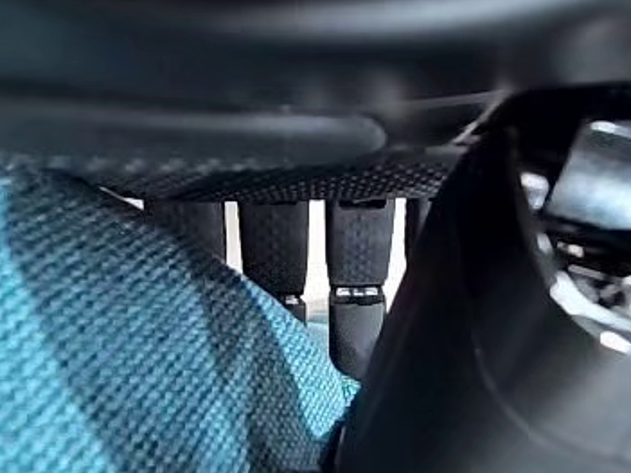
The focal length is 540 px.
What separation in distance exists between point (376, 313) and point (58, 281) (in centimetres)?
9.6

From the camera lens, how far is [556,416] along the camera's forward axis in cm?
5.6

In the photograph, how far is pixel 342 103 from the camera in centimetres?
6.1

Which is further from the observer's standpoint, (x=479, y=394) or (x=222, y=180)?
(x=222, y=180)

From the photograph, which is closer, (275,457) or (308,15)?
(308,15)

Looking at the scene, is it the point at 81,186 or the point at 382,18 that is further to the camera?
the point at 81,186

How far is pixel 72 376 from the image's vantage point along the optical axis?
2.63 inches

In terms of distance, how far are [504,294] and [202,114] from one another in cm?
3.9

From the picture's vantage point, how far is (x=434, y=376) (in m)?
0.07

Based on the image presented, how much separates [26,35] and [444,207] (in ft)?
0.16

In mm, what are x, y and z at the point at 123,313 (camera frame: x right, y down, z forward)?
(-25, 10, 72)

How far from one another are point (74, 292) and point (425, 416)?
0.05 metres

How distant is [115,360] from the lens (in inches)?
2.73

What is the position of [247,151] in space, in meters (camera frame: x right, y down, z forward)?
(-0.008, -0.010, 0.069)

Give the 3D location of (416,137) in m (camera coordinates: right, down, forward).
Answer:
(0.013, -0.012, 0.069)

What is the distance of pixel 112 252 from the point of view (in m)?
0.07

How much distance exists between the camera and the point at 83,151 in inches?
2.67

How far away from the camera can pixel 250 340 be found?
0.08m

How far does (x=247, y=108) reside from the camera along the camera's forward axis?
6.1 centimetres

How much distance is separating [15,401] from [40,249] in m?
0.02

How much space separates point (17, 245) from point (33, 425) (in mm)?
23
